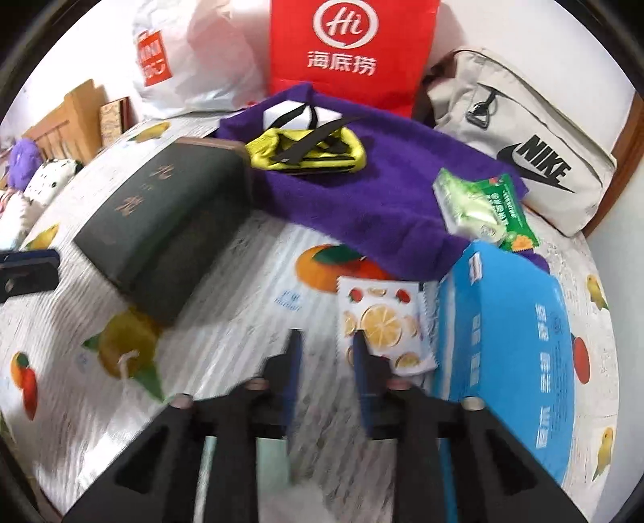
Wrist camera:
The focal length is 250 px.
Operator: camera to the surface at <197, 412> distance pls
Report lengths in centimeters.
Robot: 6.5 centimeters.
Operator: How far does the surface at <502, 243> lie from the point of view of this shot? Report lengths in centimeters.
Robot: 18.4 centimeters.
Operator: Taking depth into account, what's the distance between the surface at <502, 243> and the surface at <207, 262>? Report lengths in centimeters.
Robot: 24.2 centimeters.
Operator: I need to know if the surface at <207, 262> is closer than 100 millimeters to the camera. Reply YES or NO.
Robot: NO.
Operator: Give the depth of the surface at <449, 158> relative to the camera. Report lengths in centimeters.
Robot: 27.0 centimeters.
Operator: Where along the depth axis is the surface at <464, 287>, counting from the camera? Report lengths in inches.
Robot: 5.1 inches.
